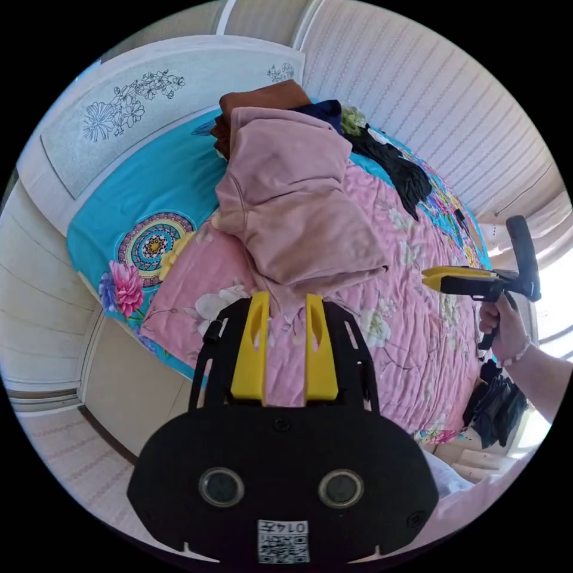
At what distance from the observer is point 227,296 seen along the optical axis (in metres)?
0.321

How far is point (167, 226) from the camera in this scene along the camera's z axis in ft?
1.133

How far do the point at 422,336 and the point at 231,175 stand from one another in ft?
2.261

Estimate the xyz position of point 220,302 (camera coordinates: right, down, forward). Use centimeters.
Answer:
(-13.4, 2.1, 31.4)

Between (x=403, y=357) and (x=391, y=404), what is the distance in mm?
129

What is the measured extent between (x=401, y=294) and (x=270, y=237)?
1.381ft

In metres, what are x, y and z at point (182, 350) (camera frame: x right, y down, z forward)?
(-0.216, 0.119, 0.288)

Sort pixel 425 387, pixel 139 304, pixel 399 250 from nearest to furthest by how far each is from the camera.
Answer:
pixel 139 304 < pixel 425 387 < pixel 399 250

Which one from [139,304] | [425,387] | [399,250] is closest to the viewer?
[139,304]

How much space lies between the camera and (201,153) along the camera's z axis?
0.434 meters

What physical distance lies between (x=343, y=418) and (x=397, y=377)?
439 millimetres

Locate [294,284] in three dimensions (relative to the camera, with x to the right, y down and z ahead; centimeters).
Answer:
(1.2, -1.6, 34.4)

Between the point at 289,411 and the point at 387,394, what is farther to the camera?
the point at 387,394

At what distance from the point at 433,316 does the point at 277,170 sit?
663mm

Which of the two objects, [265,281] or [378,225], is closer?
[265,281]

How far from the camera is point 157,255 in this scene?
1.056 feet

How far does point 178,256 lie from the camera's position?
0.325m

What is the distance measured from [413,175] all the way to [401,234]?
0.583m

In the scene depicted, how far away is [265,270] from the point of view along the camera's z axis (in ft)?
1.078

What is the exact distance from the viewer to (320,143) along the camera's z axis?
0.317 meters

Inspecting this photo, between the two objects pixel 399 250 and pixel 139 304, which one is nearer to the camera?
pixel 139 304

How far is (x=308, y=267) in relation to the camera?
0.329m

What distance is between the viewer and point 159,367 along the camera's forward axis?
74.4cm
